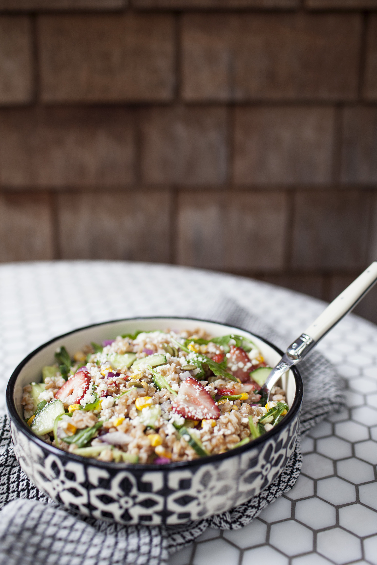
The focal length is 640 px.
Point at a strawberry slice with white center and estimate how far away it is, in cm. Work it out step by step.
Location: (195, 402)
Opposite edges: (179, 388), (216, 419)
Apparent size = √((216 - 179)² + (419 - 388)²) = 48 px
Actual size ≈ 3.6 cm
Depth = focal length × actual size / apparent size = 640 × 3.6 / 48 = 48.0 cm
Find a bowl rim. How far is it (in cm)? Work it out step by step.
Location: (148, 467)
Opposite edges: (8, 404), (299, 408)
Apparent size = √((299 - 8)² + (408 - 404)²) = 291 px
Actual size ≈ 19.6 cm
Depth = focal length × actual size / apparent size = 640 × 19.6 / 291 = 43.1 cm
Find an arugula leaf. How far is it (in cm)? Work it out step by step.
Location: (82, 435)
Opposite edges: (66, 443), (102, 424)
Apparent size = √((102 - 66)² + (443 - 424)²) = 41 px
Actual size ≈ 2.9 cm
Depth = focal length × actual size / apparent size = 640 × 2.9 / 41 = 45.3 cm
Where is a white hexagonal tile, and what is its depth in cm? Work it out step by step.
Location: (247, 534)
Opposite edges: (225, 539), (266, 530)
Apparent size = √((266 - 225)² + (539 - 530)²) = 42 px
Actual size ≈ 3.0 cm
Depth = focal length × actual size / apparent size = 640 × 3.0 / 42 = 45.7 cm
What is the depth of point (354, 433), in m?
0.560
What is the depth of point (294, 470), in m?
0.504
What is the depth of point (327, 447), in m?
0.539
